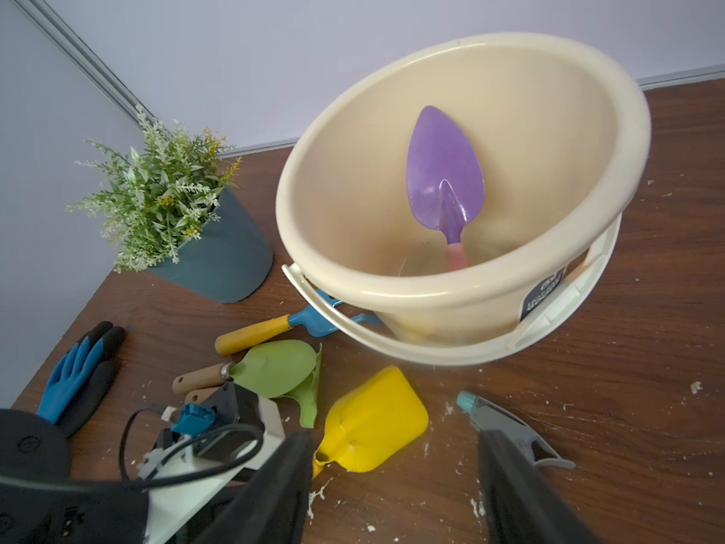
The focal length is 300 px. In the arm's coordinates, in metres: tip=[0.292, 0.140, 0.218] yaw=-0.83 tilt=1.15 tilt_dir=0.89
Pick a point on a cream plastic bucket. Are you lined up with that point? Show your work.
Cream plastic bucket: at (546, 106)
Going straight down, the gripper lands at: (461, 498)
Error right in the image: about 0.111 m
Error up in the image: about 0.200 m
Image right, in the arm's axes = (cos(yaw), sin(yaw)) = (cos(-0.83), sin(-0.83)) = (0.675, -0.738)
Image up, in the arm's axes = (-sin(yaw), cos(yaw)) = (0.738, 0.675)
Move = error right * image right + error up * image up = 0.111 * (0.675, -0.738) + 0.200 * (0.738, 0.675) = (0.223, 0.053) m
Goal = tip + move = (0.292, 0.140) + (0.223, 0.053) = (0.515, 0.193) m
Distance to move = sqrt(0.223^2 + 0.053^2) = 0.229 m
Lined up (within 0.02 m)? 0.229 >= 0.02, so no
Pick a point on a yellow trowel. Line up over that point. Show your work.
Yellow trowel: at (377, 418)
Going straight down, the gripper lands at: (461, 498)
Error right in the image: about -0.060 m
Error up in the image: about 0.054 m
Image right, in the arm's axes = (cos(yaw), sin(yaw)) = (cos(-0.83), sin(-0.83)) = (0.675, -0.738)
Image up, in the arm's axes = (-sin(yaw), cos(yaw)) = (0.738, 0.675)
Move = error right * image right + error up * image up = -0.060 * (0.675, -0.738) + 0.054 * (0.738, 0.675) = (-0.001, 0.081) m
Goal = tip + move = (0.292, 0.140) + (-0.001, 0.081) = (0.291, 0.221) m
Distance to move = sqrt((-0.001)^2 + 0.081^2) = 0.081 m
Already lined up (within 0.02 m)? 0.081 >= 0.02, so no
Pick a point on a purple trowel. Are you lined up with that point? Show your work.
Purple trowel: at (444, 171)
Going straight down, the gripper lands at: (461, 498)
Error right in the image: about 0.035 m (as if seen from straight overhead; perspective puts the point's pixel left of the landing spot)
Error up in the image: about 0.217 m
Image right, in the arm's axes = (cos(yaw), sin(yaw)) = (cos(-0.83), sin(-0.83)) = (0.675, -0.738)
Image up, in the arm's axes = (-sin(yaw), cos(yaw)) = (0.738, 0.675)
Move = error right * image right + error up * image up = 0.035 * (0.675, -0.738) + 0.217 * (0.738, 0.675) = (0.184, 0.121) m
Goal = tip + move = (0.292, 0.140) + (0.184, 0.121) = (0.476, 0.261) m
Distance to move = sqrt(0.184^2 + 0.121^2) = 0.220 m
Lined up (within 0.02 m)? 0.220 >= 0.02, so no
